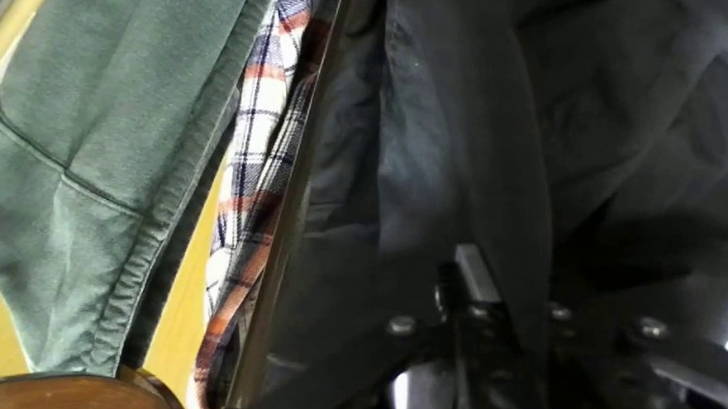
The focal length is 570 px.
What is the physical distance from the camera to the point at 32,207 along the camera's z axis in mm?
348

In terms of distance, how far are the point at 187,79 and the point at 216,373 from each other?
0.215 metres

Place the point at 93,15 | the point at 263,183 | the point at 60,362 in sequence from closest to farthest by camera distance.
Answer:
the point at 60,362, the point at 93,15, the point at 263,183

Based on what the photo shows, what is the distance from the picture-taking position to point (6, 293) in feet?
1.118

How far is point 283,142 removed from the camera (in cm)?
45.8

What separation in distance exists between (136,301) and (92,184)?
0.075 metres

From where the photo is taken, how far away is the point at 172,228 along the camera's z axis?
0.373m

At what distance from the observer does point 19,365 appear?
6.326ft

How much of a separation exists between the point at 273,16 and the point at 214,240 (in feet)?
0.651

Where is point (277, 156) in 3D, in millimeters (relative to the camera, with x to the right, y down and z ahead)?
(-70, -39, 459)

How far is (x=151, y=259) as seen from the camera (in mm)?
349

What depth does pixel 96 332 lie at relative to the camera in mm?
336

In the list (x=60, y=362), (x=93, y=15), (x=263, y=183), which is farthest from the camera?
(x=263, y=183)

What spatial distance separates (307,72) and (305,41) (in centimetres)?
2.5

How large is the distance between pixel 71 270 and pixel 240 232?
149mm

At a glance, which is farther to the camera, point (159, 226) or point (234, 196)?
point (234, 196)

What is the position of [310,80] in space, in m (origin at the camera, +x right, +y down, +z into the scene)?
(-0.044, -0.102, 0.470)

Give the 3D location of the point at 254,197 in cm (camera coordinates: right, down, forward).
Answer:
(-8.9, -0.5, 46.5)

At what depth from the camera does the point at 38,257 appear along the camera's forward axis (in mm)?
347

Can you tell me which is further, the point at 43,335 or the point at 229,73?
the point at 229,73

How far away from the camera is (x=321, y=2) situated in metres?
0.485

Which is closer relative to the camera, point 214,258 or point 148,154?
point 148,154

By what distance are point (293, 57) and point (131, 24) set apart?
14.3 cm
